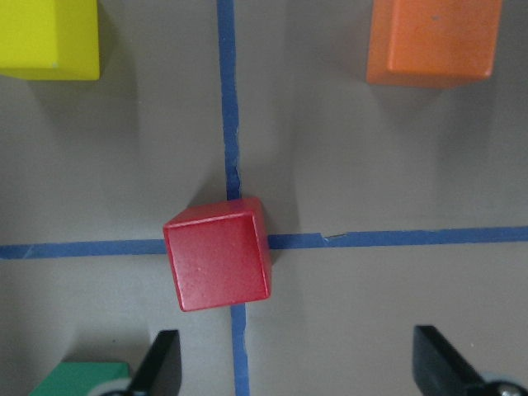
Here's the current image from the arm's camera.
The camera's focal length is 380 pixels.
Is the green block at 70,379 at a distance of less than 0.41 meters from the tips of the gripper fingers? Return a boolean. true
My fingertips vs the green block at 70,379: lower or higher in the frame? In the frame, the fingertips appear higher than the green block at 70,379.
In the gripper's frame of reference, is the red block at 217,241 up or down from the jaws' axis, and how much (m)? For the arm to point straight at the red block at 217,241, its up/down shift in the gripper's frame is 0.031 meters up.
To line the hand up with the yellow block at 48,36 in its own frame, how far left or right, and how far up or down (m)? Go 0.117 meters to the left and 0.132 meters up.
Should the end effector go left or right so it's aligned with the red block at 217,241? Easy: left.
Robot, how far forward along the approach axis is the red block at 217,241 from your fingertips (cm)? 4.1 centimeters more.
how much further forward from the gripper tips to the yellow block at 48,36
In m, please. Close to 0.039 meters.
